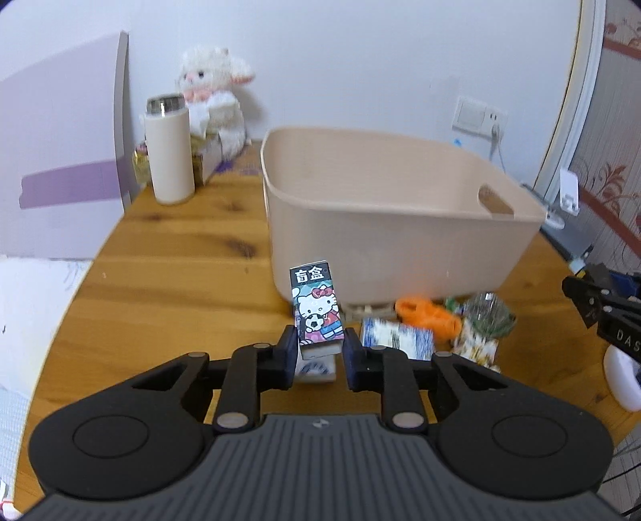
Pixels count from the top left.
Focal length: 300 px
Along the viewing direction, how far away is the surface at (150,327) in cm? A rough figure will do. Answer: 24 cm.
The Hello Kitty blind box @ (317,307) — depth in cm? A rough figure will do. Answer: 15 cm.
Which is further off, the orange toy @ (427,315) or the cream thermos @ (168,148)? Answer: The cream thermos.
